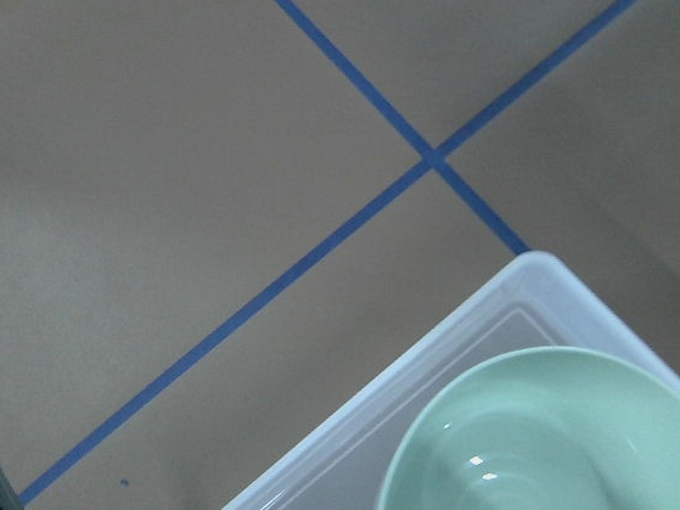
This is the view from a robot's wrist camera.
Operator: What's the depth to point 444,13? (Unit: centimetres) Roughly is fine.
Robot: 41 centimetres
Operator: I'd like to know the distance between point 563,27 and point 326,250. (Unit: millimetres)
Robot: 226 millimetres
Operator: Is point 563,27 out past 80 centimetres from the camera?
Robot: no
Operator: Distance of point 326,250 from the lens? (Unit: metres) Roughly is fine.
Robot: 0.40 metres
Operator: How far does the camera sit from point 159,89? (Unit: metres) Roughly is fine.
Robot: 0.45 metres
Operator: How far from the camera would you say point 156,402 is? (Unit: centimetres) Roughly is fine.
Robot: 41 centimetres
